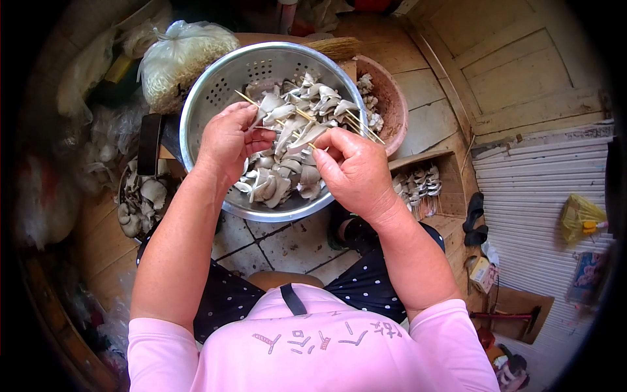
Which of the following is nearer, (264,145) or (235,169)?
(235,169)

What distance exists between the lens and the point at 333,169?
0.228 m

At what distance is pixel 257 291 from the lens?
1.252 feet

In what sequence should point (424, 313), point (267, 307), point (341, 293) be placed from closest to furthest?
point (424, 313), point (267, 307), point (341, 293)

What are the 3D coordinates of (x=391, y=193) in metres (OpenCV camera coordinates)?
(0.089, 0.006, 0.227)

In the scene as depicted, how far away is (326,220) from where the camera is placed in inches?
28.51

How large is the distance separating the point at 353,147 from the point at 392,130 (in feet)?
1.782

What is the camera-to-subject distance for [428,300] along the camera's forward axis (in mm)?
226

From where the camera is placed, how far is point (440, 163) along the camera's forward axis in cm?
71.9

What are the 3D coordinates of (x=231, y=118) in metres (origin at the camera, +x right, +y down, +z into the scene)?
(-0.102, -0.084, 0.218)

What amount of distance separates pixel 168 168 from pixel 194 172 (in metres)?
0.466

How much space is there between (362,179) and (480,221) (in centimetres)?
131.0

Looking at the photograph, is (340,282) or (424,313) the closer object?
(424,313)

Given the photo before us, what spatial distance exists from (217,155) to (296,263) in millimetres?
608

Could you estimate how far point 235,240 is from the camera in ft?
2.200

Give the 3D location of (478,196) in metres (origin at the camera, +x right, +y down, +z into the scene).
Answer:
(0.988, 0.050, 0.928)

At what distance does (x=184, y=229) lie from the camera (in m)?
0.185

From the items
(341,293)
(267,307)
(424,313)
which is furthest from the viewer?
(341,293)

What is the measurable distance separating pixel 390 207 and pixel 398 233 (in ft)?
0.111

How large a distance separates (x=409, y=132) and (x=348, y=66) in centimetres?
48.8

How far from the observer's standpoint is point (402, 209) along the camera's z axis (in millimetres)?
230

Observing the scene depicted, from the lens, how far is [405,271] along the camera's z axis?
0.776 feet
